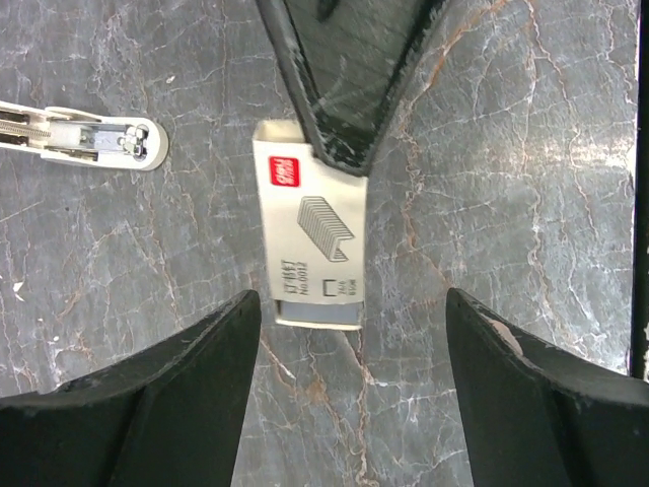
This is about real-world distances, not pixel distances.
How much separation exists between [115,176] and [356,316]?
0.18 metres

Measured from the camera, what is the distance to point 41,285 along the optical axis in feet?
0.89

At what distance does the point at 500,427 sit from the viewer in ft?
0.30

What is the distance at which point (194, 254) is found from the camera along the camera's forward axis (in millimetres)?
236

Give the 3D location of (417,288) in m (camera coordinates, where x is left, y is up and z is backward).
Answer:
(-0.042, -0.021, -0.197)

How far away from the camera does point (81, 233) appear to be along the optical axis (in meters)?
0.26

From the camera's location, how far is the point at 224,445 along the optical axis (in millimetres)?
109

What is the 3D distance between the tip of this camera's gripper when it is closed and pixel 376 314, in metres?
0.06

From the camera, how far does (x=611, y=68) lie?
171 millimetres

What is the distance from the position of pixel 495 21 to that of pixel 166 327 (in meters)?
0.22

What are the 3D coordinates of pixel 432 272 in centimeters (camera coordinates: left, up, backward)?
(-4.9, -1.3, -19.5)

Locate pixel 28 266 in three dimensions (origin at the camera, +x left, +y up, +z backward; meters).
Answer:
(0.177, -0.014, -0.275)

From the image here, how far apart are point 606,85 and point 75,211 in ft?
0.92

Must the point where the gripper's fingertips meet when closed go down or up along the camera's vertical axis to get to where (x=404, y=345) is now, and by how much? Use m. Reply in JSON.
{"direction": "down", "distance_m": 0.028}

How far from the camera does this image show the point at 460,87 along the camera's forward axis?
19.1 centimetres

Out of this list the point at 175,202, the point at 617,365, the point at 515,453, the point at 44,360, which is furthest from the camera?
the point at 44,360

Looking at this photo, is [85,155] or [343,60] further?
[85,155]

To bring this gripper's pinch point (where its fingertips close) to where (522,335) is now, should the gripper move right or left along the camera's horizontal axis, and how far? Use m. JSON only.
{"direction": "right", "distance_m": 0.037}

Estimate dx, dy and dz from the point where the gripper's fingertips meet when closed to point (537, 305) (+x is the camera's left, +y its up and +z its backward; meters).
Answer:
(-0.082, -0.007, -0.031)

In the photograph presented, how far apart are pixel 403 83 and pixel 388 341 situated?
0.434 ft

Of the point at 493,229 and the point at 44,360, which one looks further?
the point at 44,360

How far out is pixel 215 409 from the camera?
0.334ft

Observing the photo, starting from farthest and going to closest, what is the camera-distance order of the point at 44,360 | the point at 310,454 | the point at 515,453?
1. the point at 44,360
2. the point at 310,454
3. the point at 515,453

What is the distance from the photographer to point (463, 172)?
19.0 cm

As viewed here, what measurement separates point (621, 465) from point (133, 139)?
9.57 inches

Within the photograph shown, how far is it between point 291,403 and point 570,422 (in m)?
0.17

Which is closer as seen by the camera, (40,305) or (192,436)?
(192,436)
